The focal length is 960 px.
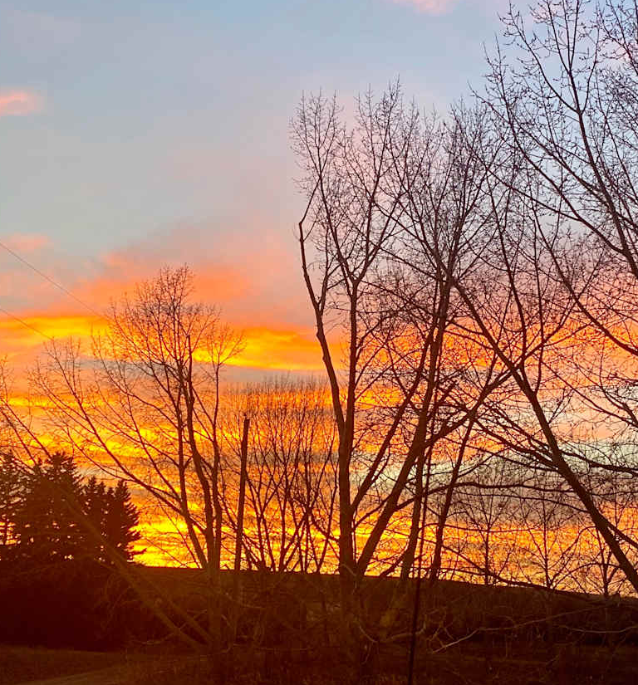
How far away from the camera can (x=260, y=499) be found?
27.0 meters

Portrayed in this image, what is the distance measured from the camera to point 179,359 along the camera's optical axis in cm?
2901

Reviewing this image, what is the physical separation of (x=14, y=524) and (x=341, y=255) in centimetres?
3253

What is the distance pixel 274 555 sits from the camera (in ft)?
85.7

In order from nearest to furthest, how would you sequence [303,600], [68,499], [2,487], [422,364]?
[422,364]
[303,600]
[68,499]
[2,487]

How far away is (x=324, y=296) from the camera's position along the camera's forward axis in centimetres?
2418

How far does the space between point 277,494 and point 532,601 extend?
42.3ft

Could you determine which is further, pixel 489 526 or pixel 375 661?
pixel 375 661

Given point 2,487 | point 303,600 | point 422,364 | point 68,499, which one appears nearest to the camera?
point 422,364

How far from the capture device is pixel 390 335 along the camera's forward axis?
71.1 ft

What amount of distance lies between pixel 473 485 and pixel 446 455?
823 centimetres

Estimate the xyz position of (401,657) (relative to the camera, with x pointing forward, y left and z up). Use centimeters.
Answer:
(2308, -195, -733)

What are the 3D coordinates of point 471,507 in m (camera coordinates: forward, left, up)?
(16.27, -2.56, -2.75)

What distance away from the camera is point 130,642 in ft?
103

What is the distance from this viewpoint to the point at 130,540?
5320 centimetres

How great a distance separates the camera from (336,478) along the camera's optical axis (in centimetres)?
2469

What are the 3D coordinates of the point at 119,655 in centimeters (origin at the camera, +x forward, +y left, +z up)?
(4872, 978, -1528)

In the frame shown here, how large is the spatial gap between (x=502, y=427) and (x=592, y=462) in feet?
3.94

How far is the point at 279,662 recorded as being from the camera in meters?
24.2

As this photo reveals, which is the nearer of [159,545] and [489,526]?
[489,526]

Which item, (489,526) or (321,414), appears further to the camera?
(321,414)

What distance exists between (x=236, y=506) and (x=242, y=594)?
236 centimetres

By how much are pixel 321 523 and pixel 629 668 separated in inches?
889
